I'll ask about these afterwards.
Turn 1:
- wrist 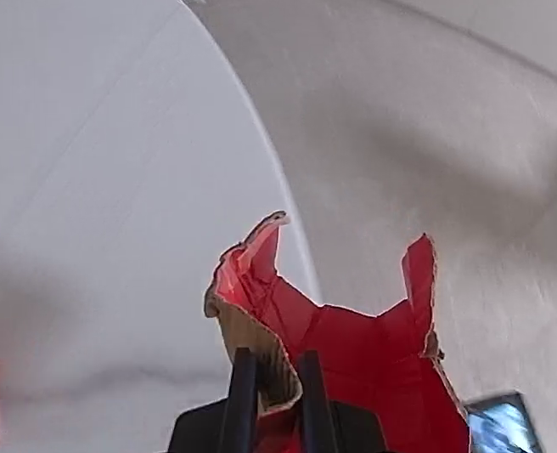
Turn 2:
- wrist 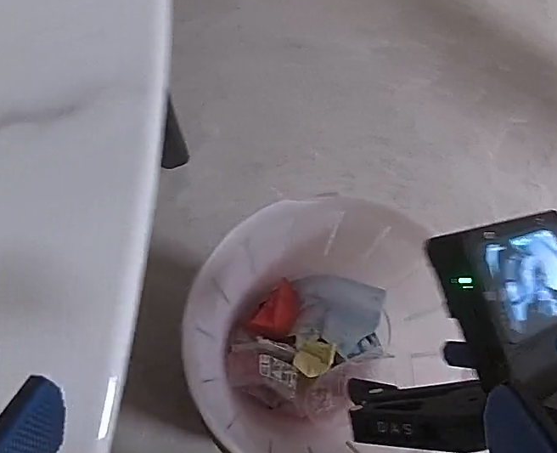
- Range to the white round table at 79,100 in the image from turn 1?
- approximately 31.6 centimeters
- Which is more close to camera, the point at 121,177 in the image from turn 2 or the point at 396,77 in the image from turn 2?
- the point at 121,177 in the image from turn 2
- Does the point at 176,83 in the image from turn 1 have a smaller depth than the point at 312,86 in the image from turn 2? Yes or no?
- yes
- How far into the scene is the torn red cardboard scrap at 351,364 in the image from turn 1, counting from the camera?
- approximately 15.2 centimeters
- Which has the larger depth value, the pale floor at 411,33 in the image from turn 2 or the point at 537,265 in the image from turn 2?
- the pale floor at 411,33 in the image from turn 2
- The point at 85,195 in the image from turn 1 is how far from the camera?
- approximately 28.1 centimeters
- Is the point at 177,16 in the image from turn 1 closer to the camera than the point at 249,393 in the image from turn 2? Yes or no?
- yes
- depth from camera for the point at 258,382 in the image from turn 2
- approximately 54.2 centimeters
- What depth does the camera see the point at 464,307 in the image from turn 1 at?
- approximately 118.2 centimeters
